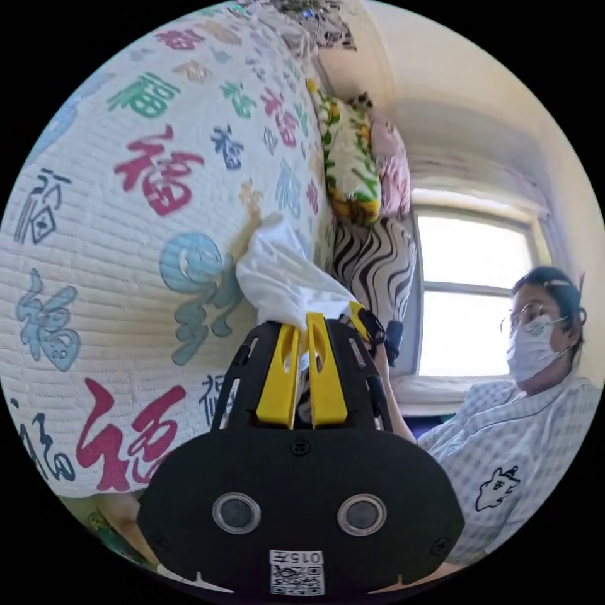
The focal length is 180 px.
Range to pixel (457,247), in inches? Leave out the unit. 44.6
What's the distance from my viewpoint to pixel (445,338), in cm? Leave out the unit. 113.8
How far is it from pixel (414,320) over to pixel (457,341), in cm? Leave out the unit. 43.8
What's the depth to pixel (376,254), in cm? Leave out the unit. 73.3
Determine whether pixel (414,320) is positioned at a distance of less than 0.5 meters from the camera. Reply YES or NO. NO
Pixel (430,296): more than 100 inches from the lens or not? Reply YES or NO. NO
